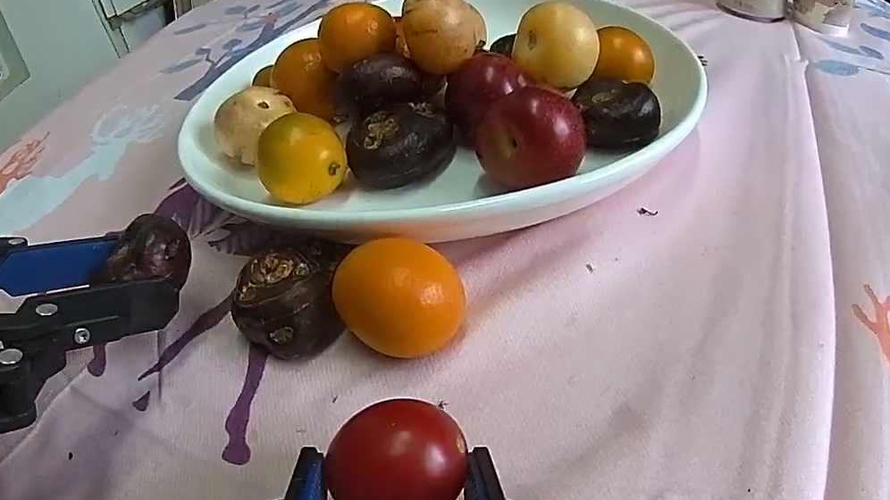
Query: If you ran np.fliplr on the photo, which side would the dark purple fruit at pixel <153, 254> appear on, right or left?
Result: right
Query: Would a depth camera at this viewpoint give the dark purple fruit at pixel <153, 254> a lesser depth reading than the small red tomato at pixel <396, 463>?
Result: no
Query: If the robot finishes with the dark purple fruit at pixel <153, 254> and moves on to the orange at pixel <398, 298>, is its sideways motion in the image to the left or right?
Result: right
